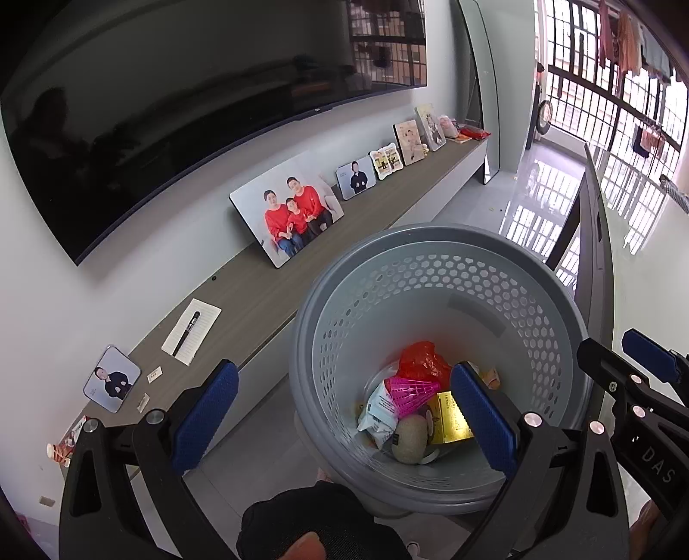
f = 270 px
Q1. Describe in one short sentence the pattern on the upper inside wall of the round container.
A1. It has a band of small holes arranged like a honeycomb.

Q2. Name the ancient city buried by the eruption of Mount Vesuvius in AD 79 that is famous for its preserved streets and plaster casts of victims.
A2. Pompeii

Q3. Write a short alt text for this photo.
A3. Gripper over a grey bin beside a TV stand

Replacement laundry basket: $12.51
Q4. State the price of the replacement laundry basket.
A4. $12.51

Q5. Give me the range from the camera to the spot at (x=491, y=192).
A5. approx. 157.7 cm

Q6. Give me the range from the camera to the spot at (x=141, y=318).
A6. approx. 58.5 cm

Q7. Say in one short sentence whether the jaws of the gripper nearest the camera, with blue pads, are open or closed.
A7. The jaws are wide open.

Q8. Camera-wise, the worktop at (x=240, y=297) or the big grey bin at (x=435, y=259), which is closer?
A8. the big grey bin

